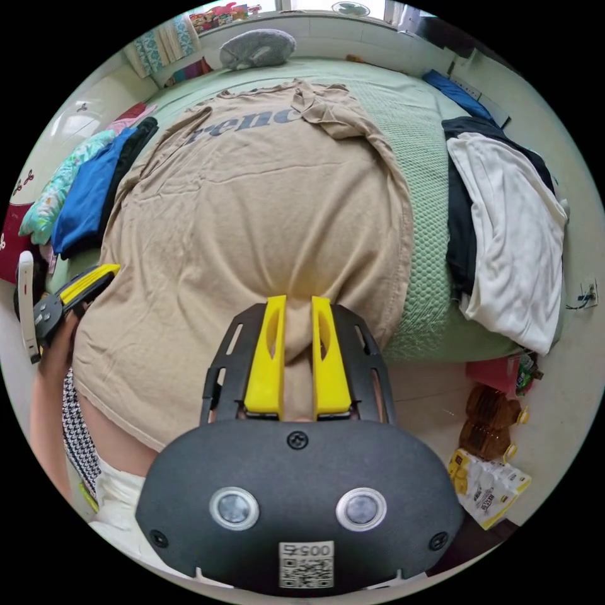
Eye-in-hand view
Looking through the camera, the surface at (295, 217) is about 16.7 cm away.
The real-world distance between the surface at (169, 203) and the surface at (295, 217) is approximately 20.0 cm.
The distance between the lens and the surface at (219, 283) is 17.2 cm.
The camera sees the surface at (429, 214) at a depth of 16.2 cm.
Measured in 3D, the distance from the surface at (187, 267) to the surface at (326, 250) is 16.1 cm.
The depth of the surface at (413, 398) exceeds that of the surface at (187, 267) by 42.8 cm.
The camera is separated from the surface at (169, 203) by 18.6 cm.
